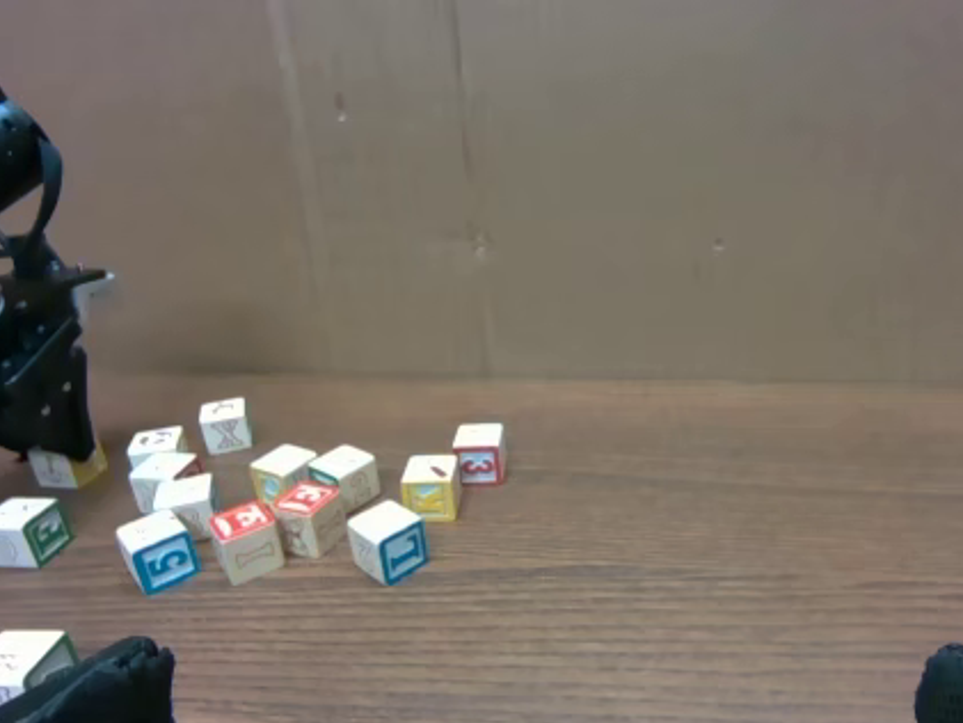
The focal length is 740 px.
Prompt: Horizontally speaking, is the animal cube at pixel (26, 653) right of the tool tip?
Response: Nope

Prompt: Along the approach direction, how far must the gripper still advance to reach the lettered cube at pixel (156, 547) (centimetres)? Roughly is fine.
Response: 26

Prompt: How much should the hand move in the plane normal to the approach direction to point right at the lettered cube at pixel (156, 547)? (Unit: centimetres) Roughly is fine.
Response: left: 22, then down: 16

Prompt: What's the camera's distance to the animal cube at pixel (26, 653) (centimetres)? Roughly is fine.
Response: 33

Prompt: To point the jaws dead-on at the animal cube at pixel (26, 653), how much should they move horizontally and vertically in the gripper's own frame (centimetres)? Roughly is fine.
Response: left: 24, then down: 16

